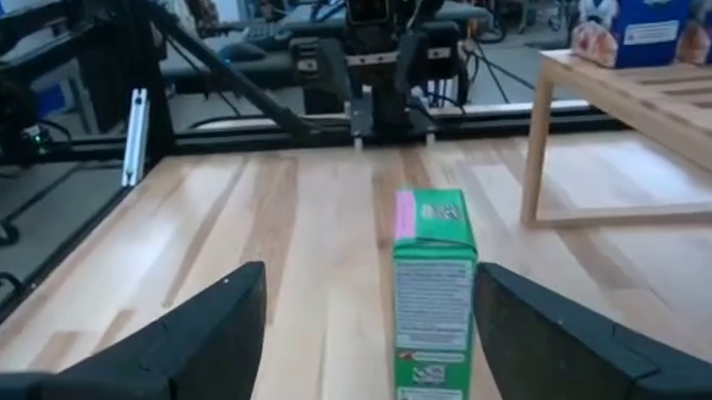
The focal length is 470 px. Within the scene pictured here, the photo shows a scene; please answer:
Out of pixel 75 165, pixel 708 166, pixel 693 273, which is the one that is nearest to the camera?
pixel 708 166

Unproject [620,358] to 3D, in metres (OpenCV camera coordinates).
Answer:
(0.035, 0.021, 0.065)

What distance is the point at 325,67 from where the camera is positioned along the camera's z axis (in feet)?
1.73

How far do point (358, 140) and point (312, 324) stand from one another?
15.74 inches

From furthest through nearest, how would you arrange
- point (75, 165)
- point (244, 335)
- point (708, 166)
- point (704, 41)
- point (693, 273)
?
point (75, 165)
point (693, 273)
point (704, 41)
point (708, 166)
point (244, 335)

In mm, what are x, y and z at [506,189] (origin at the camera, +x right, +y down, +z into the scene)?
(178, -12, 574)

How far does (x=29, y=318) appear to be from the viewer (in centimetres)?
39.7

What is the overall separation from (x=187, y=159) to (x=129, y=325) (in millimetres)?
404

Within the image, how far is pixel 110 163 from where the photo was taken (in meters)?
0.73

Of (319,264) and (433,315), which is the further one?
(319,264)

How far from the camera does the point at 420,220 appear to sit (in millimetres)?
255

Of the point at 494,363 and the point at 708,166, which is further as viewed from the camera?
the point at 708,166

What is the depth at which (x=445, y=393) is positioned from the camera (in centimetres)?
27.4

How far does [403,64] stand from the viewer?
19.95 inches

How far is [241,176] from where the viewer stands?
665 mm

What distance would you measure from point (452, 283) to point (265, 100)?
0.55m

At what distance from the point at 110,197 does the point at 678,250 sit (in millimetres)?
648

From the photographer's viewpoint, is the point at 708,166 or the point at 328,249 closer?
the point at 708,166

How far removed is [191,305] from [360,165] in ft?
1.97

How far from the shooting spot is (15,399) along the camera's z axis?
0.113 ft

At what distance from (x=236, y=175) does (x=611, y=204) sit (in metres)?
0.47

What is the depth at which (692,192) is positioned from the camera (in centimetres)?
54.4

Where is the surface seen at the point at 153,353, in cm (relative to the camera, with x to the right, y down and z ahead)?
(-2.8, 2.1, 6.3)
